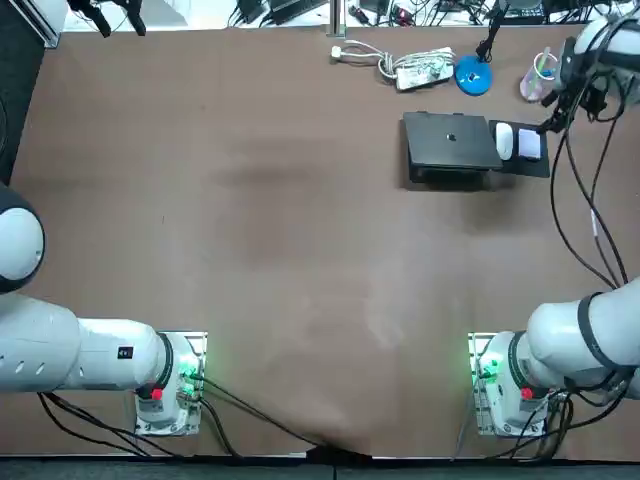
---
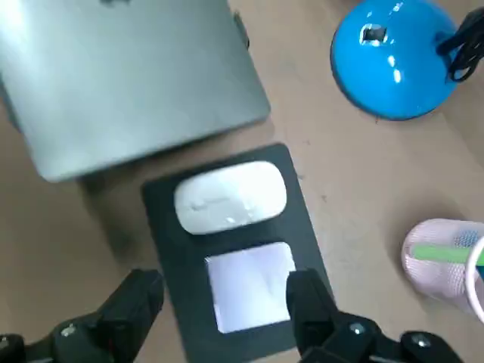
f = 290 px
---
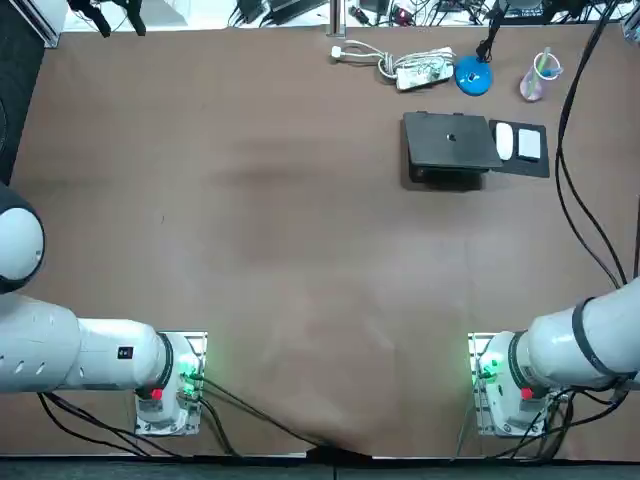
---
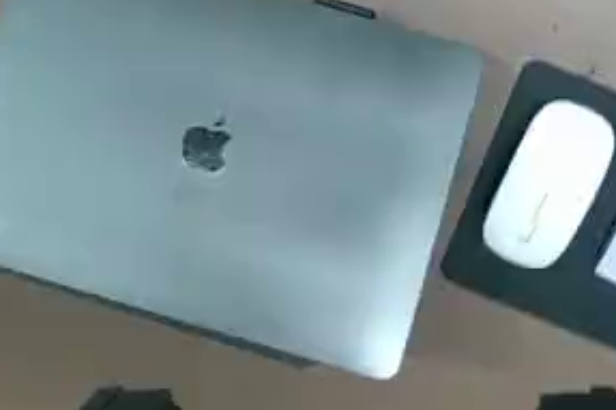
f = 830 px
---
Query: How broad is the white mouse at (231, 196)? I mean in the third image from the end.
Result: Approx. 5.9 cm
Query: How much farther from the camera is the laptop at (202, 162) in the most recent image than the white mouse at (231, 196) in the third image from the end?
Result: 22.6 cm
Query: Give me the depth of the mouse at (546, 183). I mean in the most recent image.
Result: Approx. 53.0 cm
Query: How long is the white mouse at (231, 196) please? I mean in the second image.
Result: Approx. 11.2 cm
